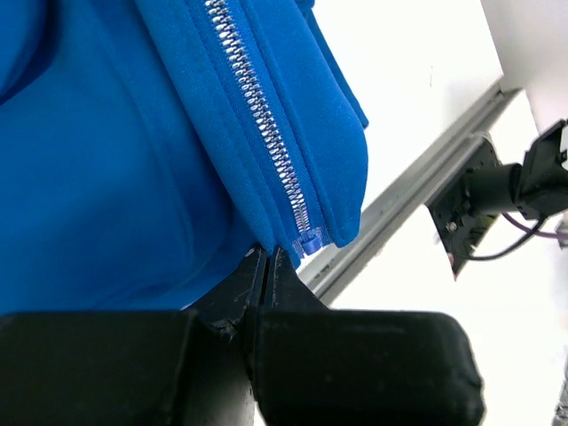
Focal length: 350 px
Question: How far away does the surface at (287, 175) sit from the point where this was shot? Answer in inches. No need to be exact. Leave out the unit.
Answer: 5

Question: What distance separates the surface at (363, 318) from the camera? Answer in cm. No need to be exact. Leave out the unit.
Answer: 3

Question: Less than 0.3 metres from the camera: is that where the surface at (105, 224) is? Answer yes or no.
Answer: Yes.

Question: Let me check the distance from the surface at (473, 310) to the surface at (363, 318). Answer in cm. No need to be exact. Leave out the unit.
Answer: 51

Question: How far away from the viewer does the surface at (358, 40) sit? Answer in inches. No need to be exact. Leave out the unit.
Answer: 15

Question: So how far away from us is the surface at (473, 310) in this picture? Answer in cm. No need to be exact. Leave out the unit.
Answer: 47

